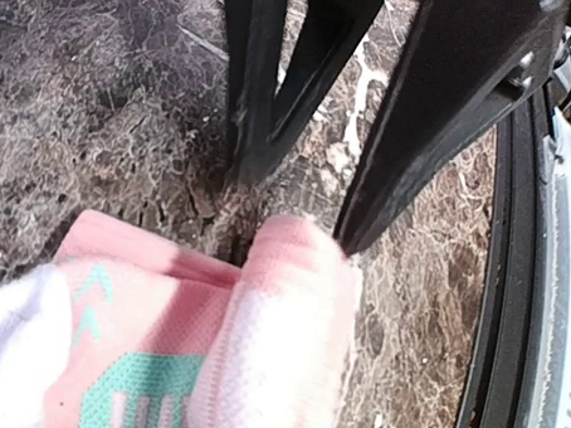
Operator: Depth difference? the surface at column 416, row 243 vs. the surface at column 340, row 10. Report lengths in inches. Answer in a sentence.
Robot: My estimate is 2.4 inches.
Operator: What's the distance from my viewpoint to the surface at column 271, row 317? Report lengths in inches. Tell me briefly.
Robot: Around 3.4 inches.
Operator: What's the depth to the surface at column 486, row 197? Report lengths in inches. Answer in a sentence.
Robot: Its depth is about 8.8 inches.
Operator: What distance is the surface at column 566, row 74 from the camera at? Report lengths in inches. Answer in a sentence.
Robot: I'd say 15.7 inches.
Operator: how far between the surface at column 416, row 243 and the surface at column 507, row 178
Report lengths in inches. Tell me briefly.
Robot: Somewhere around 4.3 inches.
Operator: i need the depth for the surface at column 306, row 76
Report lengths in inches. Tell me briefly.
Robot: Maybe 4.8 inches.
